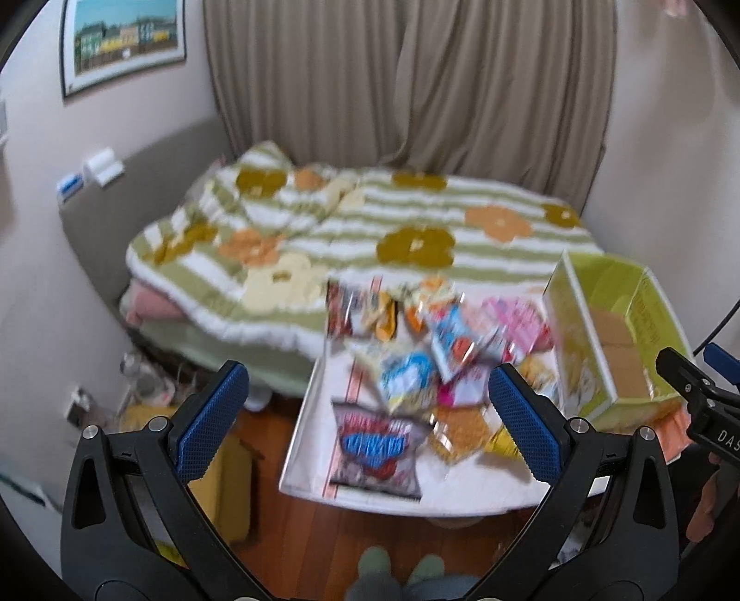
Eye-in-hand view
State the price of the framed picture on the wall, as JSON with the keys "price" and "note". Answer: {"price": null, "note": "The price can't be told from the photo."}
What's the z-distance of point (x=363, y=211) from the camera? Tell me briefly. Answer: Approximately 114.5 centimetres.
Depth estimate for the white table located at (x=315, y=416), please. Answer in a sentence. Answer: It's about 35.6 centimetres away.
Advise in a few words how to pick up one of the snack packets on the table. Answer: Pinch an edge gently, avoid crushing it
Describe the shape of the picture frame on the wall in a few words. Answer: Rectangular, with straight edges
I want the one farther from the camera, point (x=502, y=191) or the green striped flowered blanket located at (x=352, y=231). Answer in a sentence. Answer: Point (x=502, y=191) lies farther out.
